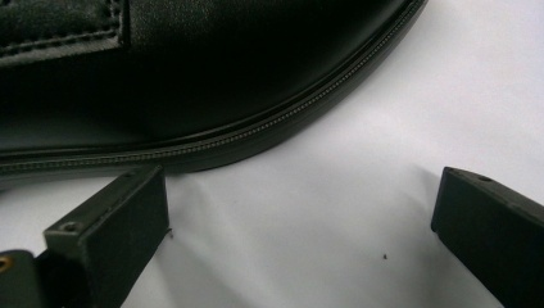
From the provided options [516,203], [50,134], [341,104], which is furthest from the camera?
[341,104]

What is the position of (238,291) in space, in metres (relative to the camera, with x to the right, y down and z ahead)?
(-0.011, 0.044, 0.089)

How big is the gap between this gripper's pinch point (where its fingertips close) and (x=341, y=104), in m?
0.036

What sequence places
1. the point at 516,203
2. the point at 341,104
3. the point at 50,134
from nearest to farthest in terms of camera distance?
the point at 516,203, the point at 50,134, the point at 341,104

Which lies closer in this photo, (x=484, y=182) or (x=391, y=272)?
(x=484, y=182)

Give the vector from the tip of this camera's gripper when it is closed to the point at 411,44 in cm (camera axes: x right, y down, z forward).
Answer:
(5.9, -6.0, 2.3)

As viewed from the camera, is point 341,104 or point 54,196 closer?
point 54,196

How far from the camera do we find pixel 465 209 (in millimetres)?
72

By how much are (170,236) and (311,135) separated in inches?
2.56

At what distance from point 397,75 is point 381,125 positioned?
0.029m

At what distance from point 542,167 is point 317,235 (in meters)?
0.090

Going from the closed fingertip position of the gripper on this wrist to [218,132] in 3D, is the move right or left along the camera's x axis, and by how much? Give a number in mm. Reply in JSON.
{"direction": "left", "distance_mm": 25}

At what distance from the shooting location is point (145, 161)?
0.081 m

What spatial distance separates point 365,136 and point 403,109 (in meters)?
0.022

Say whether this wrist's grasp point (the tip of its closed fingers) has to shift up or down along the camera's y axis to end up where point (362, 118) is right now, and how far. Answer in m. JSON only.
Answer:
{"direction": "up", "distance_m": 0.021}

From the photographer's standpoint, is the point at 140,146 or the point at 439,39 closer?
the point at 140,146

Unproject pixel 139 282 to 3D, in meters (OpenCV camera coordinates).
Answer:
(-0.042, 0.041, 0.088)

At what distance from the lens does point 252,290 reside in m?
0.089

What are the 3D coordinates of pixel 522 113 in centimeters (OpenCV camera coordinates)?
(10.5, -1.7, 11.6)

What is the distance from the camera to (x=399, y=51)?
0.435 ft

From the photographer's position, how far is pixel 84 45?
0.072 metres

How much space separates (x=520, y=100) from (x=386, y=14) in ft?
0.234

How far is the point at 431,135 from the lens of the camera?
0.112 meters

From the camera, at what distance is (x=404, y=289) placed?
0.088 meters

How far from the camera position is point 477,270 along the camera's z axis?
69mm

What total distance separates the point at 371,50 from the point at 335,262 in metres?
0.075

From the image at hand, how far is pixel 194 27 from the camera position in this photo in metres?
0.078
